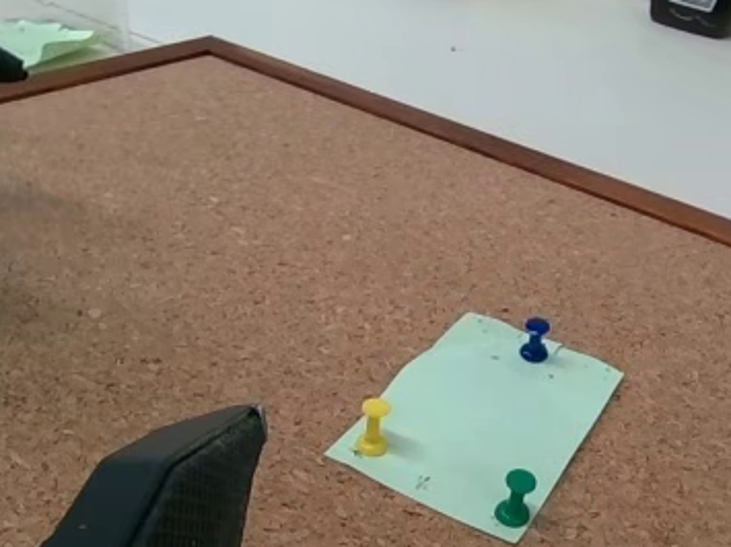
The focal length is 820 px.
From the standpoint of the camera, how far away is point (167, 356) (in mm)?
224

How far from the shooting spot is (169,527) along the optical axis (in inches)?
2.88

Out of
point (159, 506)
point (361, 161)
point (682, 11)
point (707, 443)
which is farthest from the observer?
point (682, 11)

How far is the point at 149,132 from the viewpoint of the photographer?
0.354 meters

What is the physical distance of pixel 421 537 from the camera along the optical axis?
17.0 cm

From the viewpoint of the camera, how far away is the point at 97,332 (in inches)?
9.13

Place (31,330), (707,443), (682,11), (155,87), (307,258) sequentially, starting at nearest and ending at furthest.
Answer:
1. (707,443)
2. (31,330)
3. (307,258)
4. (155,87)
5. (682,11)

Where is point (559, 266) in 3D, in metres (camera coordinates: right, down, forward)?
(0.067, -0.002, 0.274)

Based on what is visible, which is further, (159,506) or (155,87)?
(155,87)

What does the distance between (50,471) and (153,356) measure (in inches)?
1.79

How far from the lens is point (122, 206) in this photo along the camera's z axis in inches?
11.64

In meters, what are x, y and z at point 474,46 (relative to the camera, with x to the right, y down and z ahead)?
(0.071, -0.145, 0.529)

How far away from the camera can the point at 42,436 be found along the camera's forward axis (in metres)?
0.195

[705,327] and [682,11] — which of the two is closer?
[705,327]

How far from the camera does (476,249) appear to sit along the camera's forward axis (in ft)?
0.924

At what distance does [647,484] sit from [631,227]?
0.462 ft

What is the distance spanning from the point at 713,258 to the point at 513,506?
15.7cm

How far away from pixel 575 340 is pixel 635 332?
0.021 m

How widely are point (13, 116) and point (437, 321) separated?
0.723 ft

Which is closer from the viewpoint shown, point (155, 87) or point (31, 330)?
point (31, 330)

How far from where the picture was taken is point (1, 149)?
33.3 centimetres

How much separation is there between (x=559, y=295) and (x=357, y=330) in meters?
0.069

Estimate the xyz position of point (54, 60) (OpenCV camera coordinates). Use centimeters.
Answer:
(-15.7, -10.7, 44.3)
